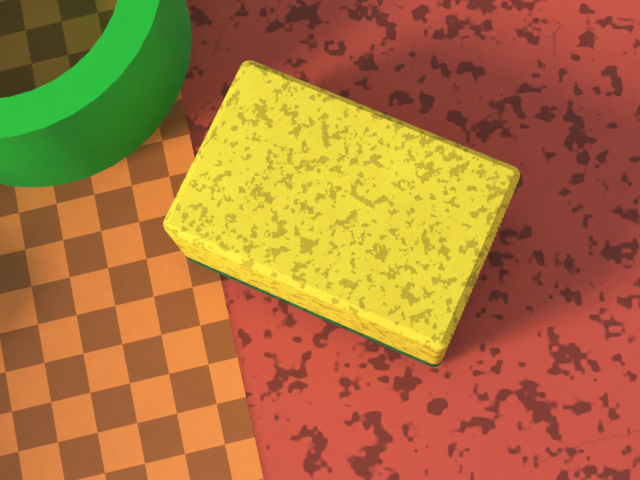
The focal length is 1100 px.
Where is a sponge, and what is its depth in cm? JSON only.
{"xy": [341, 211], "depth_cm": 30.8}
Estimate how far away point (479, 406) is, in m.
0.33
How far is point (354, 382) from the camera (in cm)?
33.8
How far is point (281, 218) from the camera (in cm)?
30.8
